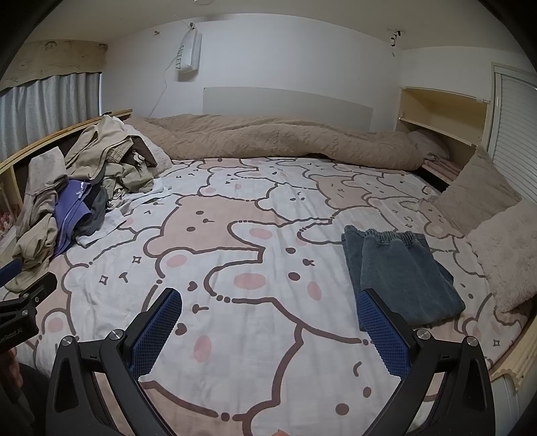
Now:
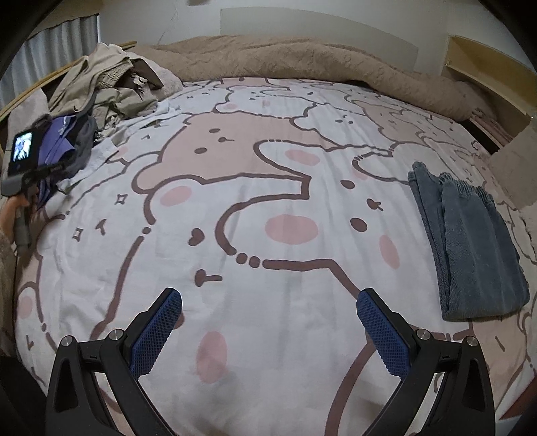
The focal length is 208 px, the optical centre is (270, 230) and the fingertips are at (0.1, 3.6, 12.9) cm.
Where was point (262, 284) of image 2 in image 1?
[231, 311]
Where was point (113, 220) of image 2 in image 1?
[132, 273]
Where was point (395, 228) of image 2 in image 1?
[321, 276]
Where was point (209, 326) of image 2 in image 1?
[201, 332]
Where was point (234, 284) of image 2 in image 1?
[215, 311]
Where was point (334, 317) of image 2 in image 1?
[273, 328]
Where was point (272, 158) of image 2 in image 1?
[240, 235]
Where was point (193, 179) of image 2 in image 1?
[187, 250]
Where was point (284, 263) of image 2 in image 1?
[244, 300]
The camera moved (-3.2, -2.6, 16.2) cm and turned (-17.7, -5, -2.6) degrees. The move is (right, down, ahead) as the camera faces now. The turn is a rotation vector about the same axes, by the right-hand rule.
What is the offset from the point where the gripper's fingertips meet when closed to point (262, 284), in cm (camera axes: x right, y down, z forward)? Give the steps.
Same point in image 1: (231, 311)
Lens distortion: too large to triangulate
Estimated depth: about 20.0 cm
Right of the camera = (x - centre x) * depth / focal length = (262 - 270) * 20.0 / 208 = -0.8 cm
Down from the camera = (y - centre y) * depth / focal length = (284 - 230) * 20.0 / 208 = 5.2 cm
From the fingertips = (right, down, depth) - fingertips = (-0.8, 5.2, 20.0) - (0.1, 3.6, 12.9) = (-0.9, 1.6, 7.1) cm
If I closed now, would that point be between the fingertips? no
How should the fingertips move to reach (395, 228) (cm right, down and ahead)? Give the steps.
Same point in image 1: (321, 276)
Lens distortion: too large to triangulate
Estimated depth: about 24.9 cm
Right of the camera: about 17.2 cm
Down from the camera: about -0.3 cm
From the fingertips = (right, down, depth) - fingertips = (17.2, -0.3, 24.9) - (0.1, 3.6, 12.9) = (17.1, -3.9, 12.0) cm
If I closed now, would that point be between the fingertips? no
